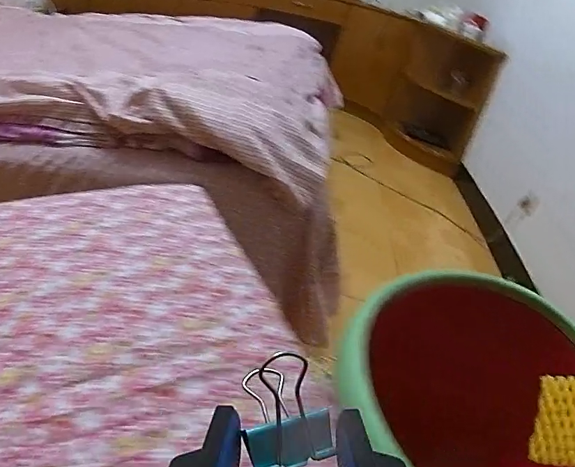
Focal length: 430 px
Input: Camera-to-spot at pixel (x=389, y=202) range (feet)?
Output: 6.1 ft.
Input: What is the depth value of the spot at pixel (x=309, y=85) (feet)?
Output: 3.9 ft.
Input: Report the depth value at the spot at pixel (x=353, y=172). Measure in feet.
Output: 6.6 ft.
